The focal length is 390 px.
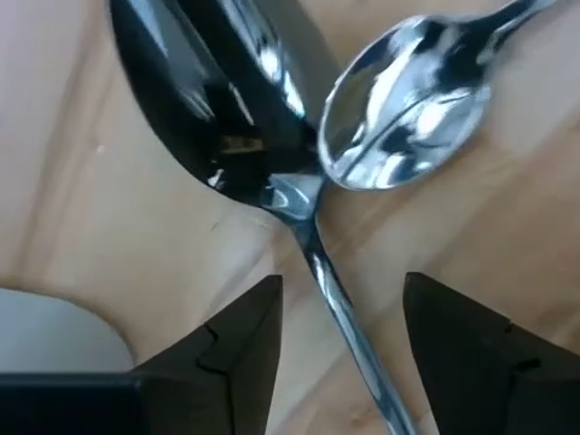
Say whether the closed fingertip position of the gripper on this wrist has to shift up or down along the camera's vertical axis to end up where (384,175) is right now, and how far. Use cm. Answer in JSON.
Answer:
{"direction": "up", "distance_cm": 2.9}

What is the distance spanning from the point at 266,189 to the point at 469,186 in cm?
4.9

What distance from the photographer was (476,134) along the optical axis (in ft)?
0.288

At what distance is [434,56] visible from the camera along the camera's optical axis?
7.4 cm

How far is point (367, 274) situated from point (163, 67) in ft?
0.235

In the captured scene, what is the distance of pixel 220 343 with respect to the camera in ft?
0.221

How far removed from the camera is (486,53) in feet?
0.250

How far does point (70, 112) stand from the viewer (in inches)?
3.74

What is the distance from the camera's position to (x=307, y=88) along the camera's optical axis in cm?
7.8

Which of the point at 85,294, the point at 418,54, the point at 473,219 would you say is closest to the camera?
the point at 418,54

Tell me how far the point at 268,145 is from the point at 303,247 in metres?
0.030

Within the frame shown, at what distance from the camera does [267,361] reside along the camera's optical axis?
0.084m

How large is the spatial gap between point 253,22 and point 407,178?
0.143 ft

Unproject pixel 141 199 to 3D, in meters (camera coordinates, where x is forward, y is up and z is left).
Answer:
(0.104, 0.005, 0.038)

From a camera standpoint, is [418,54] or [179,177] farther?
[179,177]

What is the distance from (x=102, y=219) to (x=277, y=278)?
50mm

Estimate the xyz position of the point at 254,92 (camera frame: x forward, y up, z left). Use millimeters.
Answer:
(77, 24, 7)

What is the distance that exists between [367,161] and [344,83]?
0.016 meters

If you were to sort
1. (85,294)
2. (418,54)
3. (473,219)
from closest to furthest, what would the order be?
(418,54)
(473,219)
(85,294)

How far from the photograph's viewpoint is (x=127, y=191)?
0.103 meters

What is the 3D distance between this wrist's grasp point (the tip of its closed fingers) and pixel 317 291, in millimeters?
8

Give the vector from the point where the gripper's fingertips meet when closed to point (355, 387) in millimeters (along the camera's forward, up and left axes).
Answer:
(20, -37, -6)

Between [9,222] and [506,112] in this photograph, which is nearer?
[506,112]

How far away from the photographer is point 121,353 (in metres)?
0.124

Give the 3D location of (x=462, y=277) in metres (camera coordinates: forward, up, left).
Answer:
(0.106, -0.017, -0.048)

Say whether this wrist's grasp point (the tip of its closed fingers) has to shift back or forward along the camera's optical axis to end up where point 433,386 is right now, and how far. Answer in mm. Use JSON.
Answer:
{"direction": "back", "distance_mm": 23}
